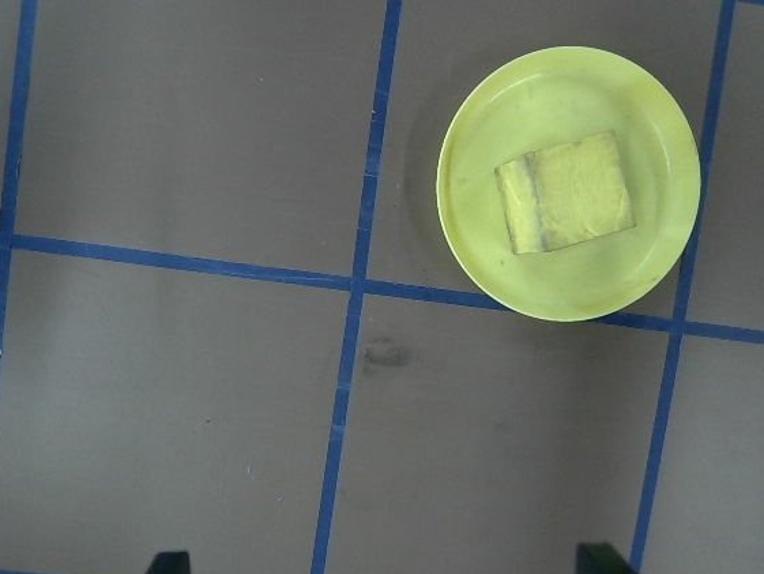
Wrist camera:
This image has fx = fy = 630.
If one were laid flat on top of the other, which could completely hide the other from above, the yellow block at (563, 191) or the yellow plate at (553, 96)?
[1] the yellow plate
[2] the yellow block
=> 1
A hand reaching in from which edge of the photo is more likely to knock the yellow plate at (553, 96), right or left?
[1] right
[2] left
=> 1
